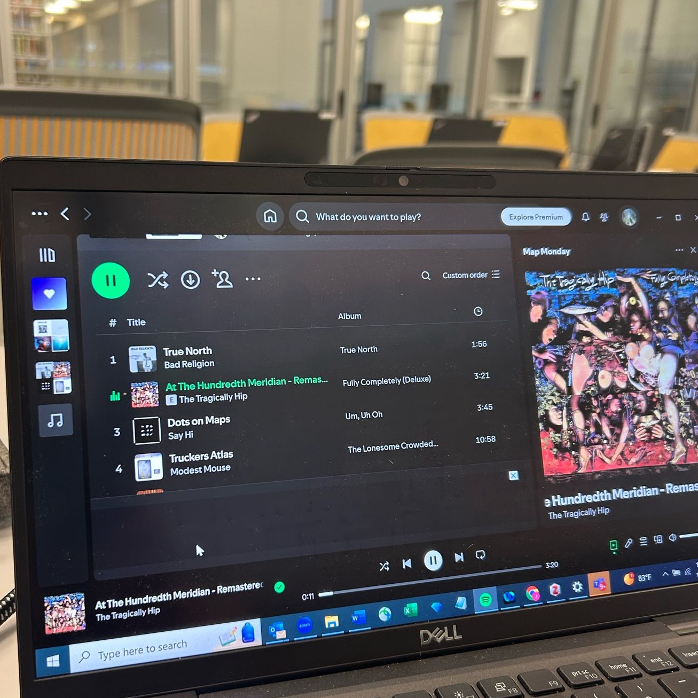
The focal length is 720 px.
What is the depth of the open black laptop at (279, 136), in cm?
146.5
